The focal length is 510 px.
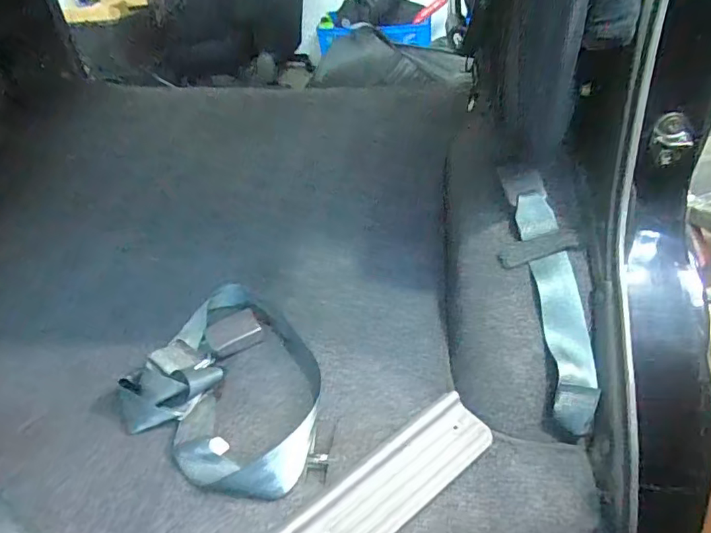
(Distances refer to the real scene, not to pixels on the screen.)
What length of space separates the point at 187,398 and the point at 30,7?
1277mm

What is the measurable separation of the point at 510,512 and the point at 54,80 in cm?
158.3

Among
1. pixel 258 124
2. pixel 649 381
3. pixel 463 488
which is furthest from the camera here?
pixel 258 124

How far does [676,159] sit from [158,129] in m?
1.180

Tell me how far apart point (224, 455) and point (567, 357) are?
0.403 metres

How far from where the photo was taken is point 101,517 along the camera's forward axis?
0.556 m

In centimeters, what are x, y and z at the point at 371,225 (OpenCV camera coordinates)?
(3.0, -7.3, 92.2)

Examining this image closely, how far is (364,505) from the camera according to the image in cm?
53.5

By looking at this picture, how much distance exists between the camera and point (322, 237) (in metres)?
0.921

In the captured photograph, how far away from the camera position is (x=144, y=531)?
21.19 inches

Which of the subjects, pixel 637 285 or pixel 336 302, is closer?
pixel 637 285

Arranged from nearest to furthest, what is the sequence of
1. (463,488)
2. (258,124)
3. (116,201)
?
(463,488) < (116,201) < (258,124)

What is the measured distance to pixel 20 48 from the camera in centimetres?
138.3

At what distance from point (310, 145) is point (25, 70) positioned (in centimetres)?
86.0

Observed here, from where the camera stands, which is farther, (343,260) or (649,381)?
(343,260)

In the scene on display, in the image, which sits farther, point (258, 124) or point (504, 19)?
point (258, 124)

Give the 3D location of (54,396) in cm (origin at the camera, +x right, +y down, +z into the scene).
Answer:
(-39.4, 17.1, 67.2)

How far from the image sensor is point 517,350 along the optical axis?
0.588 metres

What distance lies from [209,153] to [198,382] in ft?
2.419

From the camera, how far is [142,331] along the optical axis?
81.1 cm

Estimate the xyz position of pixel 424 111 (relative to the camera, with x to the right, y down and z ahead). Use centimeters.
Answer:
(16.2, -36.5, 120.8)

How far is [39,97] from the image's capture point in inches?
57.52

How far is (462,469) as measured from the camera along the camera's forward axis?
1.840ft
